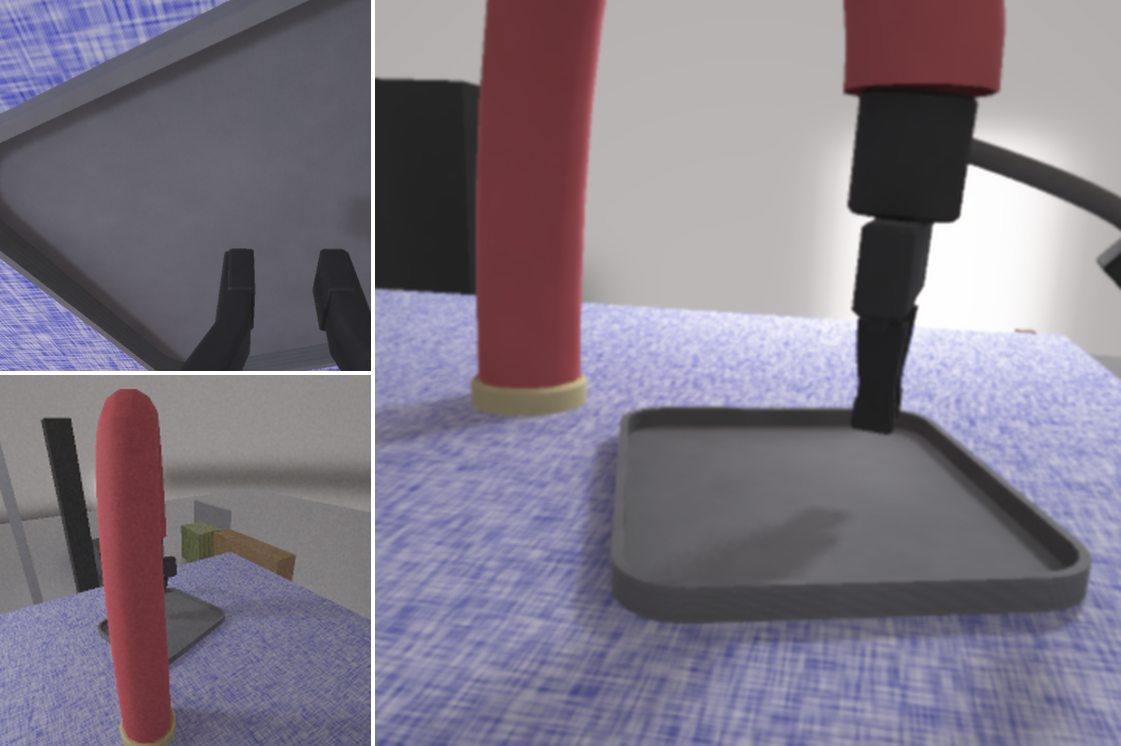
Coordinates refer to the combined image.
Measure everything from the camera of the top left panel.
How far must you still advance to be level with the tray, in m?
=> 0.044
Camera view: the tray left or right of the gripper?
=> right
